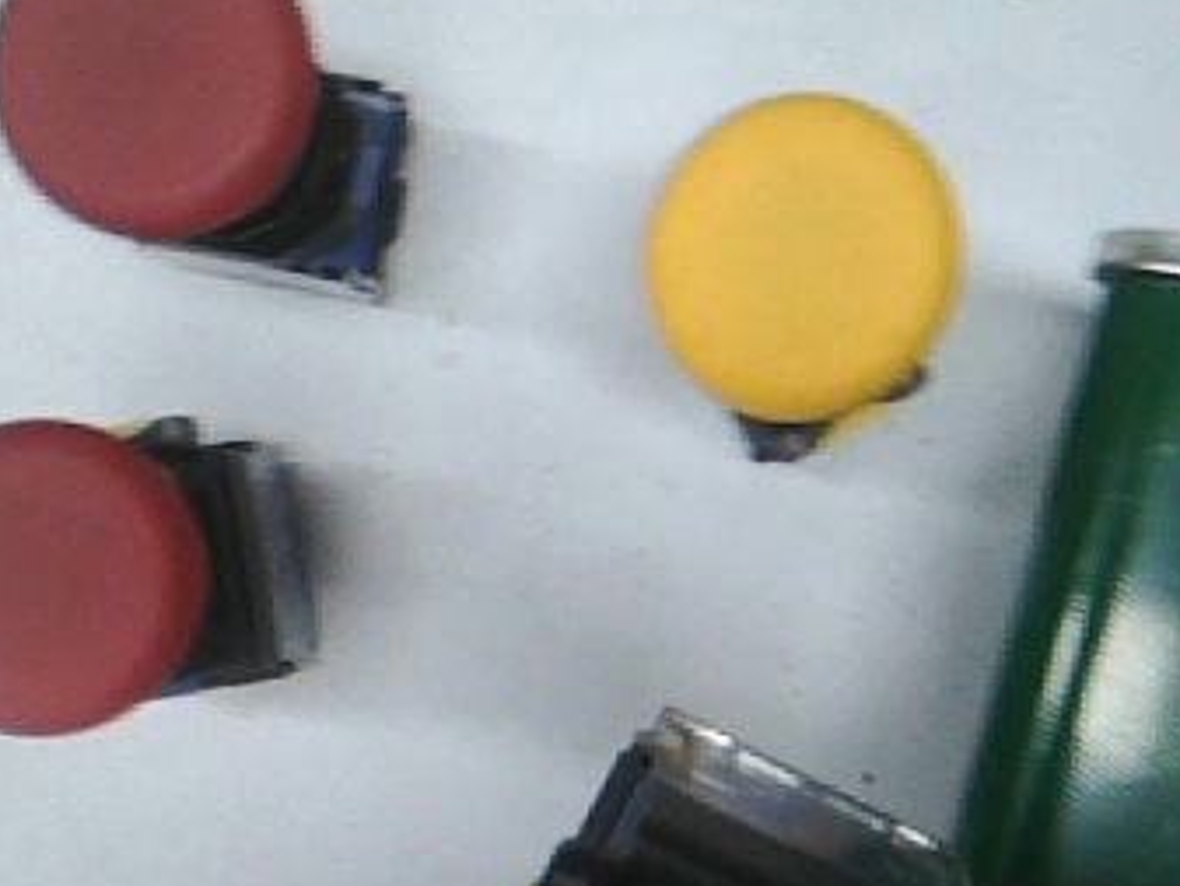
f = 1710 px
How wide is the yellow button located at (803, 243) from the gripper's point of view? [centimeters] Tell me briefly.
Roughly 3.8 cm.

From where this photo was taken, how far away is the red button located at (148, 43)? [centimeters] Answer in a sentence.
The depth is 20.4 cm.

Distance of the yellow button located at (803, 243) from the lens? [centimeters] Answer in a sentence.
I'd estimate 20.4 cm.

